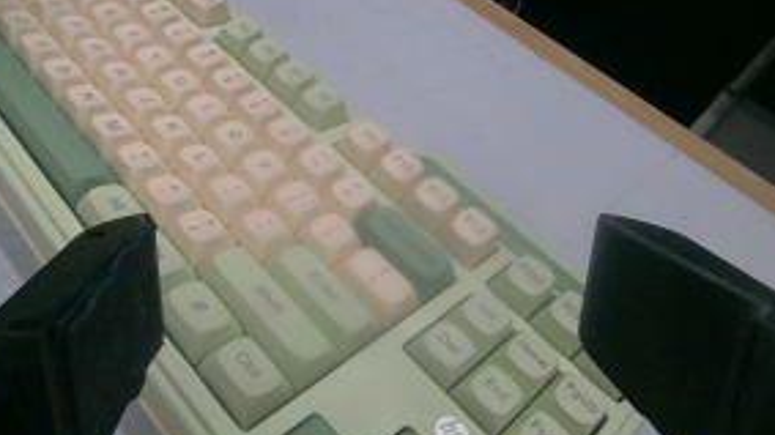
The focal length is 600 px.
How wide should I open the fingers to get around the Ctrl key at (242, 376)? I need it in centimeters. Leave out the unit.

1.7

Is the Ctrl key at (242, 376) nearer to the camera than the green space bar, or the other way round?

Ctrl key

What distance separates the keyboard at (392, 417) from the green space bar at (69, 162)? I need it in centimeters. Leave out the unit.

13.2

